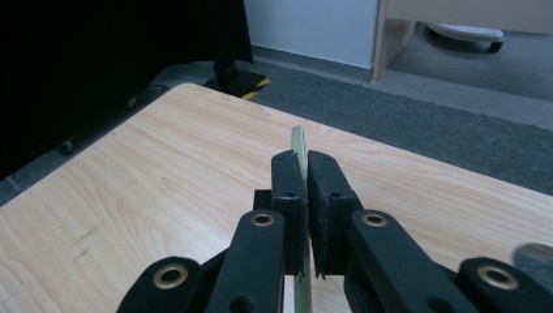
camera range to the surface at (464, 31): 144 cm
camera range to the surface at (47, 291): 28 cm
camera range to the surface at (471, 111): 119 cm
